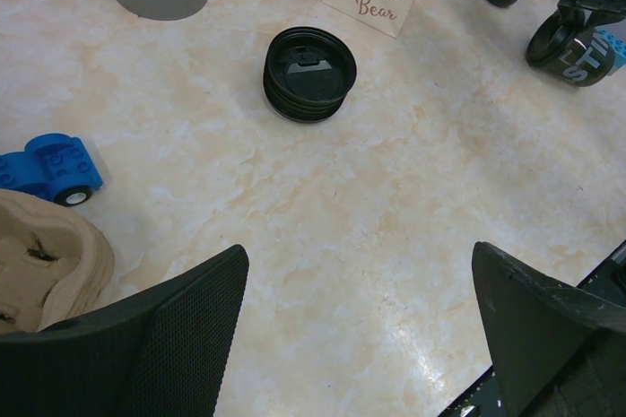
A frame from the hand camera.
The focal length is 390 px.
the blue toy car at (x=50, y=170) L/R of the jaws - left
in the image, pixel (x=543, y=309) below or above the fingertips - below
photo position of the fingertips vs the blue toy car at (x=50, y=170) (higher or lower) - lower
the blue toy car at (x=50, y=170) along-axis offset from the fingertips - 148 mm
